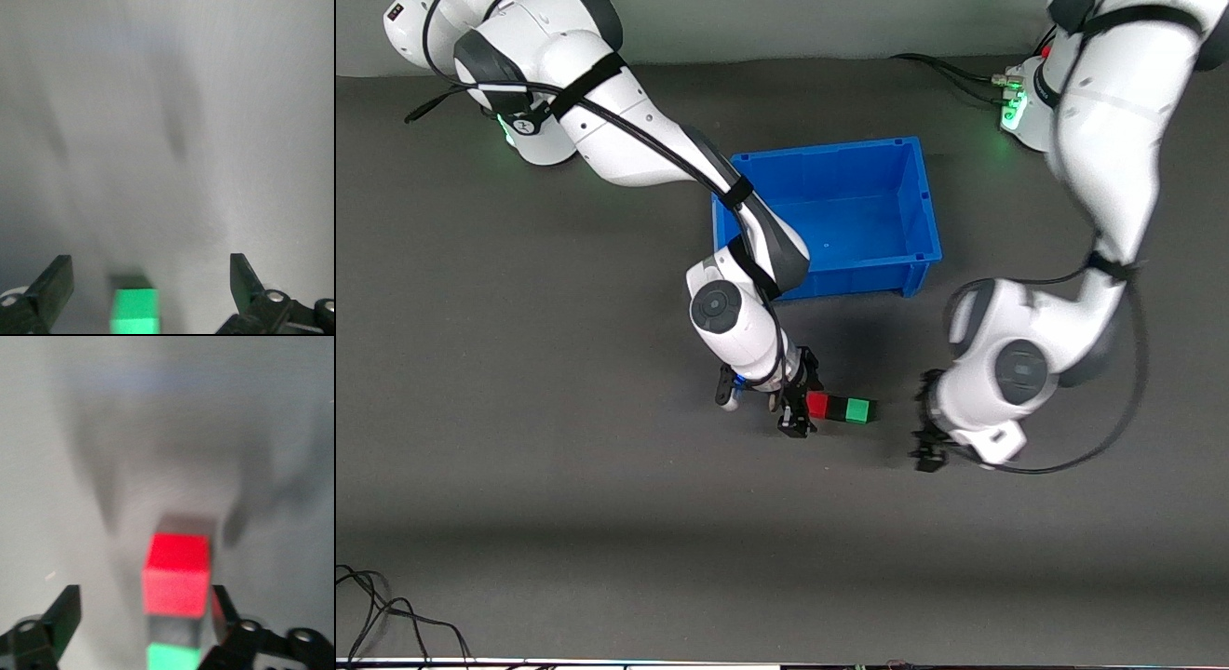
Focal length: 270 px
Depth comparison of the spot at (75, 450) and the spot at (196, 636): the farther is the spot at (196, 636).
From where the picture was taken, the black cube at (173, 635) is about 183 mm away.
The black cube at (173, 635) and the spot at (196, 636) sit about 17 mm from each other.
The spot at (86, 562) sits 197 mm from the camera.
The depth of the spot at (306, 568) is 180 mm.
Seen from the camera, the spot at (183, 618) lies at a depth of 178 mm.
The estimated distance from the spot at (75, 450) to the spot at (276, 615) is 183 mm.
